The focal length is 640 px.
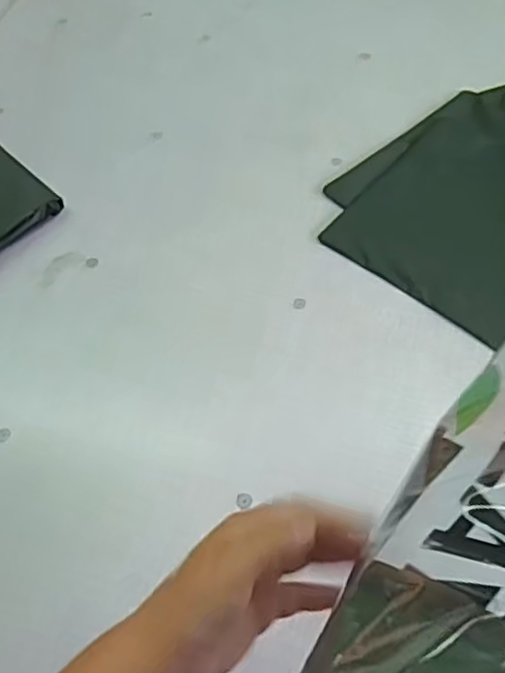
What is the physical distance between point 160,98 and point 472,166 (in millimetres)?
447

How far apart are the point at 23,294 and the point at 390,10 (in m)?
0.72

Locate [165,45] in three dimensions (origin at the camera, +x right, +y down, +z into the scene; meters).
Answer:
(-0.137, -0.457, 0.970)

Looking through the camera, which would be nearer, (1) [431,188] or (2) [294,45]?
(1) [431,188]

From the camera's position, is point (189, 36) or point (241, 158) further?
point (189, 36)

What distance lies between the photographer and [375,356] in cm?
65.8

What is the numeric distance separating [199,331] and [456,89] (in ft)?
1.66

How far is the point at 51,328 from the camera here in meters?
0.69

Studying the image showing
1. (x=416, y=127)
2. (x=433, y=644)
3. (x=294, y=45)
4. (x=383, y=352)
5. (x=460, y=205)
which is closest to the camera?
(x=433, y=644)

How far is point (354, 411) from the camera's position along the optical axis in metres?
0.63

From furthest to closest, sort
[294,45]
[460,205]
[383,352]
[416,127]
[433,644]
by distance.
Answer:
1. [294,45]
2. [416,127]
3. [460,205]
4. [383,352]
5. [433,644]

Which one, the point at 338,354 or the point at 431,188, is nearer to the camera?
the point at 338,354

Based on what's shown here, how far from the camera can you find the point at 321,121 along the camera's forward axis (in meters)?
0.86

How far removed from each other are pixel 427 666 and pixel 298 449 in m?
0.36

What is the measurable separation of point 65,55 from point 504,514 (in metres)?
0.93

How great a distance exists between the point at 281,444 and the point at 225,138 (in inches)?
17.58

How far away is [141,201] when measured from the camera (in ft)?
2.58

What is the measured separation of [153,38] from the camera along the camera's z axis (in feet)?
3.21

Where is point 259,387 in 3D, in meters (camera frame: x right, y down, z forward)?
(0.007, 0.051, 0.646)

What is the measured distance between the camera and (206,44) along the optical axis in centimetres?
96.7

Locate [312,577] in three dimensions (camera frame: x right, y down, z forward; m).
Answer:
(0.038, 0.151, 0.415)

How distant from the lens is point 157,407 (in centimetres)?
63.8

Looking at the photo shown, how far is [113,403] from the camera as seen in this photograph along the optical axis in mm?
643
